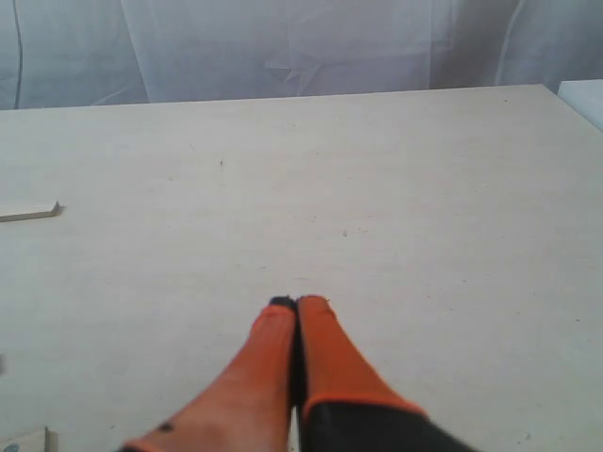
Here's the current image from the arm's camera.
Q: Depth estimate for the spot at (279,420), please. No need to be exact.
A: About 7 centimetres from the camera.
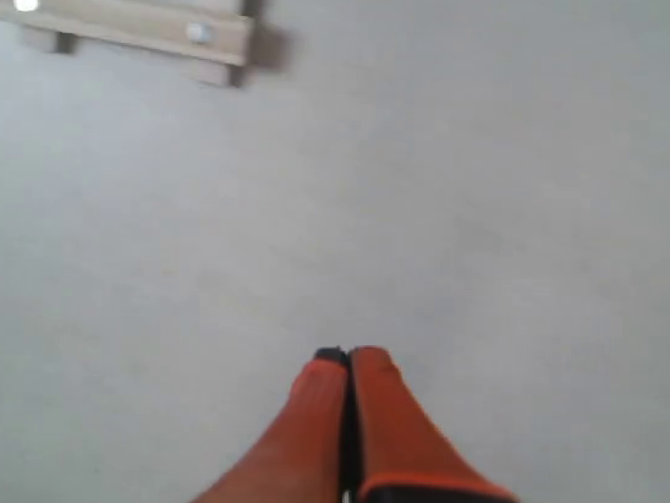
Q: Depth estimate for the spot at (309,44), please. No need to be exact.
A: About 23 centimetres from the camera.
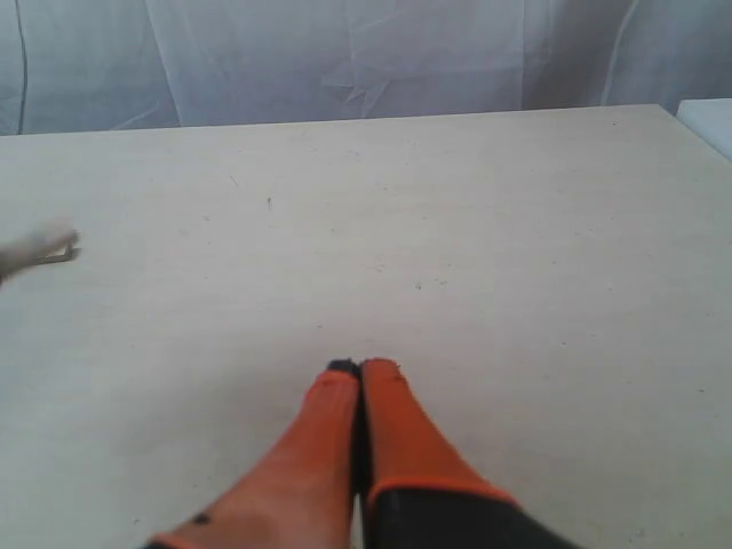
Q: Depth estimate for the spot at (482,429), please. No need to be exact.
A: About 31 centimetres from the camera.
